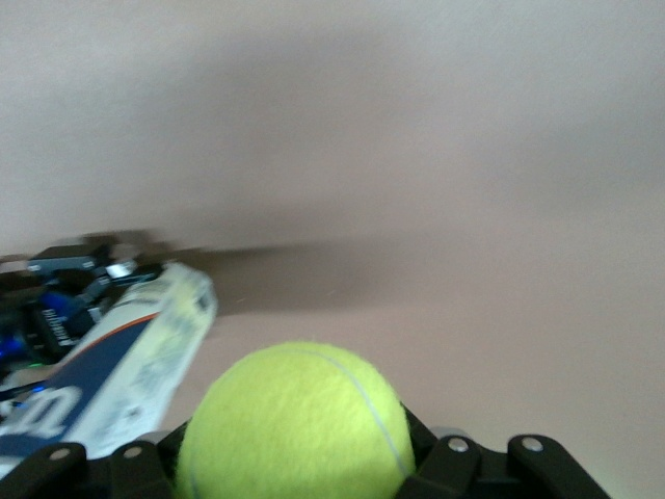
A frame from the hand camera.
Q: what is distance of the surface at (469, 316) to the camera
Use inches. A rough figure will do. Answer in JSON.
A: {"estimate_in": 15}
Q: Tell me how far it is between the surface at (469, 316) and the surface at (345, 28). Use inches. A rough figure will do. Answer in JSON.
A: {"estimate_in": 11}
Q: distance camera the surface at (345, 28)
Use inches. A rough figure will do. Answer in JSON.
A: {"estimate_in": 10}
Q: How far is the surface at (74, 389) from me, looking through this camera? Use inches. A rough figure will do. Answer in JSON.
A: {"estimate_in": 9}
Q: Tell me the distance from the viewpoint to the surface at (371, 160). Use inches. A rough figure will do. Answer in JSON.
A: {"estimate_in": 12}
